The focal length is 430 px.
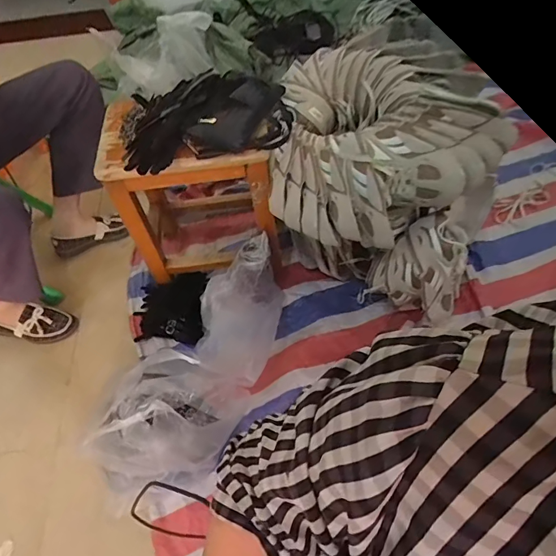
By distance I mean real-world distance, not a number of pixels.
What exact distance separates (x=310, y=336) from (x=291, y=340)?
1.84 inches

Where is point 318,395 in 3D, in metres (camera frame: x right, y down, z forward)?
(0.029, 0.083, 0.305)

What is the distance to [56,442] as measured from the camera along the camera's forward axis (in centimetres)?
96.1

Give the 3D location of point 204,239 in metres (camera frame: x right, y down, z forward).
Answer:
(-0.218, -0.114, 1.287)

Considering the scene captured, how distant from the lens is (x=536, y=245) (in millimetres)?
1097

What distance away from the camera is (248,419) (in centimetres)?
89.6

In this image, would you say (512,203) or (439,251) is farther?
(512,203)

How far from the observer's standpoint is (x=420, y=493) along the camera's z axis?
0.201 m

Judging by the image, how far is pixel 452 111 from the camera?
30.07 inches

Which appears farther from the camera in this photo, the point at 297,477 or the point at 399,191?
the point at 399,191

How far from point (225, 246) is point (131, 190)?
0.353 m

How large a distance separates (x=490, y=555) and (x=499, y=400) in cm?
7.1

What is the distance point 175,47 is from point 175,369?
0.752 metres

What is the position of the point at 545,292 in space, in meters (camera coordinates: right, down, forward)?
(0.629, 0.035, 1.005)

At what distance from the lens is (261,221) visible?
995 millimetres

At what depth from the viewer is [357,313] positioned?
3.292ft

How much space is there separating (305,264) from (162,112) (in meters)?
0.493

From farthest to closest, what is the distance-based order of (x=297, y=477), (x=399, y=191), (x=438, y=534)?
(x=399, y=191) → (x=297, y=477) → (x=438, y=534)

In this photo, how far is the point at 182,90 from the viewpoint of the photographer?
36.62 inches

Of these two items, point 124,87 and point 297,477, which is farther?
point 124,87

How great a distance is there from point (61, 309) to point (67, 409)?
0.265m

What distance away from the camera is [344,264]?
3.329ft

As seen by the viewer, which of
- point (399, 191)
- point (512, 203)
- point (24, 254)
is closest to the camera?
point (399, 191)
